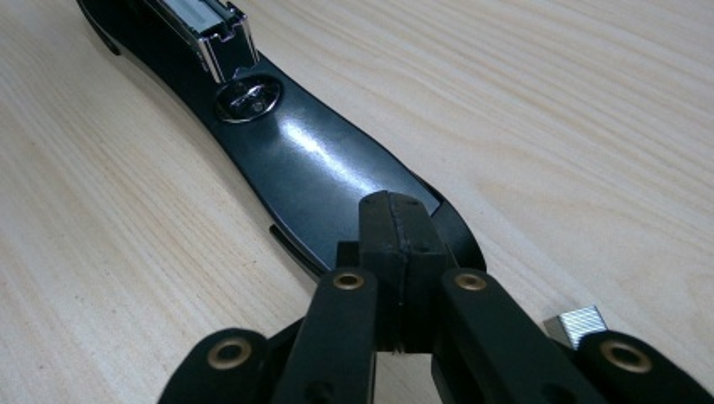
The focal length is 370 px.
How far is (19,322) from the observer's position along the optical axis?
119mm

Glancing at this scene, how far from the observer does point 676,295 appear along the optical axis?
0.12 m

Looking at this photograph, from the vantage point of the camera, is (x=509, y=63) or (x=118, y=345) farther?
(x=509, y=63)

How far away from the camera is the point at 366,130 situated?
0.505ft

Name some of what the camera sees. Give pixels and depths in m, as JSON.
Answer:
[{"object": "metal staple channel", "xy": [211, 29], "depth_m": 0.116}]

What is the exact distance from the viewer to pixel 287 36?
184mm

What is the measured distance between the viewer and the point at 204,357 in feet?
0.18

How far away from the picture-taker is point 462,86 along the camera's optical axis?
0.542 feet

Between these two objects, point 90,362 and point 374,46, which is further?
point 374,46

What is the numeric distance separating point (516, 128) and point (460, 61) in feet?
0.15

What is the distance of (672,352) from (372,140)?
116 mm

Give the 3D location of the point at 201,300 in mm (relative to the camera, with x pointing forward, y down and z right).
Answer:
(121, 33, -51)

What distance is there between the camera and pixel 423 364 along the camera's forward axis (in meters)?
0.11

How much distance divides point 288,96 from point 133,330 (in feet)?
0.32

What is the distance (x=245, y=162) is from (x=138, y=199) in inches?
1.84

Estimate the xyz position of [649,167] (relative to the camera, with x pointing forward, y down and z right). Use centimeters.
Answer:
(14.3, -1.3, 11.5)

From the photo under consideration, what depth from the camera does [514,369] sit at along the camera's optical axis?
0.161 feet

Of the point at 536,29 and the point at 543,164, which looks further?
the point at 536,29
